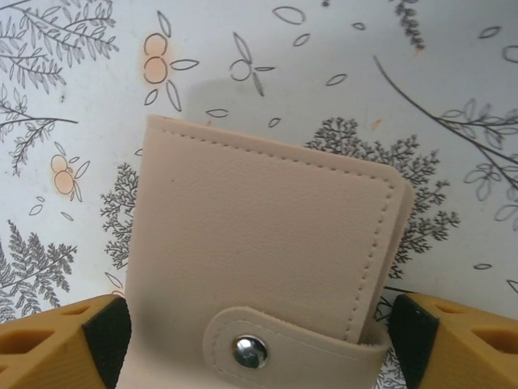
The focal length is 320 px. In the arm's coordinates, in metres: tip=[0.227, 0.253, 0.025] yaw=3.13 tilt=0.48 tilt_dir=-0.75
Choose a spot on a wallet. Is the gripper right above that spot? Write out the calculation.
Wallet: at (265, 241)
Going straight down, the gripper lands at: (261, 310)
Offset right in the image ≈ 0.005 m
Offset up in the image ≈ 0.025 m
Image right, in the arm's axes = (cos(yaw), sin(yaw)) = (cos(3.13), sin(3.13)) = (-1.000, 0.012)
Image up, in the arm's axes = (-sin(yaw), cos(yaw)) = (-0.012, -1.000)
Move = offset right * image right + offset up * image up = 0.005 * (-1.000, 0.012) + 0.025 * (-0.012, -1.000) = (-0.005, -0.025) m
New position = tip + move = (0.227, 0.253) + (-0.005, -0.025) = (0.222, 0.228) m
Distance to move = sqrt((-0.005)^2 + (-0.025)^2) = 0.025 m
Lined up (within 0.02 m)? 0.025 >= 0.02, so no
